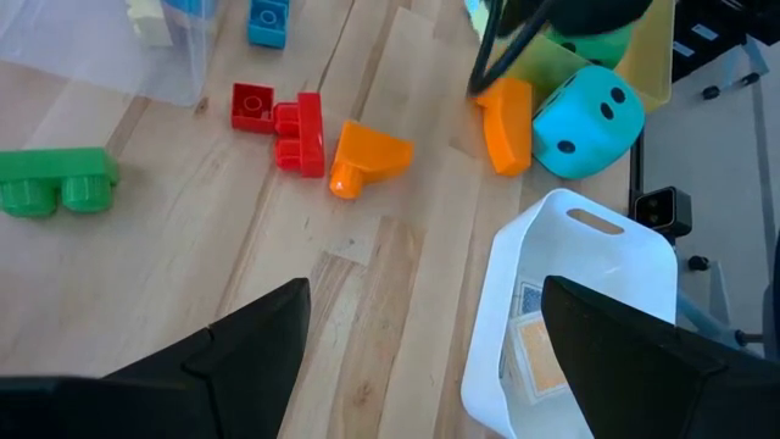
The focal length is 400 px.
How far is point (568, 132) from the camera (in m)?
0.373
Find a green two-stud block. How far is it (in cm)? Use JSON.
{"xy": [77, 172], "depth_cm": 25.8}
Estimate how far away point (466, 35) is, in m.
0.441
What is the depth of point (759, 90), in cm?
220.1
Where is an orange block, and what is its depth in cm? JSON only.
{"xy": [374, 154], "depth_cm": 32.8}
